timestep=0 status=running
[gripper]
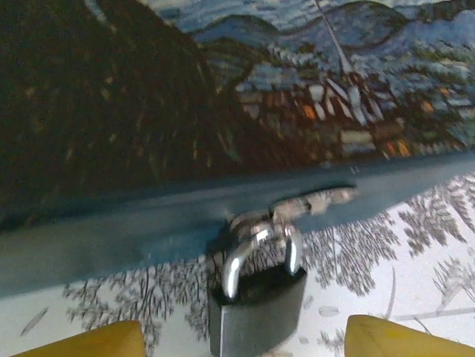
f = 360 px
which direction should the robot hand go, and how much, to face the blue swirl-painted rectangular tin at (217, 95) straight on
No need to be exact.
1 centimetre to the left, 6 centimetres up.
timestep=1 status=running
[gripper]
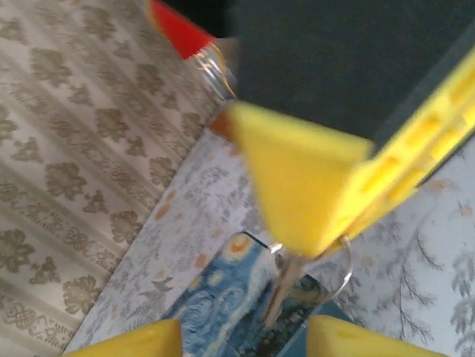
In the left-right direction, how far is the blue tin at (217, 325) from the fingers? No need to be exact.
2 centimetres to the left.
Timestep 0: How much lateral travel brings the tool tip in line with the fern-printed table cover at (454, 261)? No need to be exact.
11 centimetres to the right.
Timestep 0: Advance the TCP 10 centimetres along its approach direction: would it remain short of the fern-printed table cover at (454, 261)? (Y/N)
N.
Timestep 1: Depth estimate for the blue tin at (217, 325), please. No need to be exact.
Roughly 27 centimetres.
